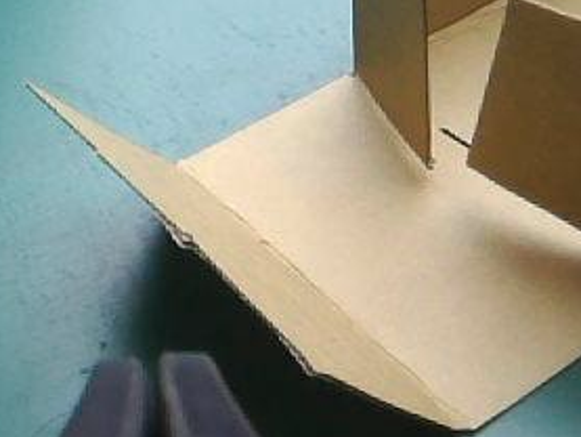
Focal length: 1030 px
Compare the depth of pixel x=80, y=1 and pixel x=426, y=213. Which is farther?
pixel x=80, y=1
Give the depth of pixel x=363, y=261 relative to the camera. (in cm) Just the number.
41.4
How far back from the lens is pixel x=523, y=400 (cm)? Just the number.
36.6
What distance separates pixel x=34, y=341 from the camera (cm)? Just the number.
39.5
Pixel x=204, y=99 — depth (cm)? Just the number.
50.3
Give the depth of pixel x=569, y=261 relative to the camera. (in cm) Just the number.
40.9
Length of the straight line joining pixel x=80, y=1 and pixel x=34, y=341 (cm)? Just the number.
25.6
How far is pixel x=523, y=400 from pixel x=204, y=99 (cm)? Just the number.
21.6
